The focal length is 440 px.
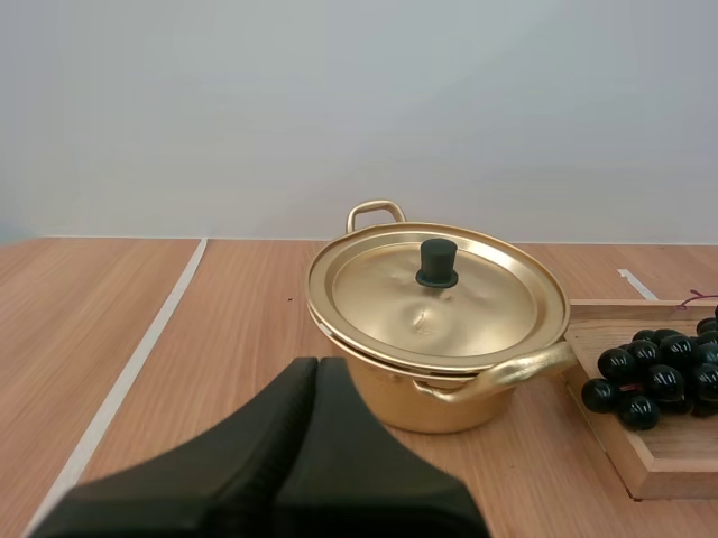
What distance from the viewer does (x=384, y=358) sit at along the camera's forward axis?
0.753 feet

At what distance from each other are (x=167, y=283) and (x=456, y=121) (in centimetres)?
32.2

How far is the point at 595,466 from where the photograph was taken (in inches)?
10.16

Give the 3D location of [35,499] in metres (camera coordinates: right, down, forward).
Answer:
(-0.175, 0.126, 0.232)

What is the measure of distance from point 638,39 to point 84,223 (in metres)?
0.591

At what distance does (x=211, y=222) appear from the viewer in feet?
1.588

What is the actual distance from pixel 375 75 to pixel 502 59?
119 millimetres

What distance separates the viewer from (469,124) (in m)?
0.438

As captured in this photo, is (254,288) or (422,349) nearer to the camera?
(422,349)

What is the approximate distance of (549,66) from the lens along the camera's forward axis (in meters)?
0.411

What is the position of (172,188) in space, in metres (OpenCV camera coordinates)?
(-0.204, -0.078, 0.463)

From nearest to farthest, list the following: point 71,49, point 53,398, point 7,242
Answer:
point 53,398
point 71,49
point 7,242

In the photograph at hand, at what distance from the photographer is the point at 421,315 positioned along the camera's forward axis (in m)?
0.262

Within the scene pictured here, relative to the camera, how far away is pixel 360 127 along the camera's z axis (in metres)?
0.436

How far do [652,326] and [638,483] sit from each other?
16.8 cm

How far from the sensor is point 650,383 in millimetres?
251

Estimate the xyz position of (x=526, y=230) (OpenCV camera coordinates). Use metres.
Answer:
(0.186, -0.037, 0.501)

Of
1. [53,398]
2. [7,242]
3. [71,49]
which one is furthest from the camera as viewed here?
[7,242]

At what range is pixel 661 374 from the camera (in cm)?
25.0

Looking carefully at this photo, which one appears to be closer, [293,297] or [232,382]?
[232,382]

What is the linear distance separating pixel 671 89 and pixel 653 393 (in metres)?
0.330

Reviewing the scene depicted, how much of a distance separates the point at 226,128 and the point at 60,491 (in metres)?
0.325

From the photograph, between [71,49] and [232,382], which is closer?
[232,382]
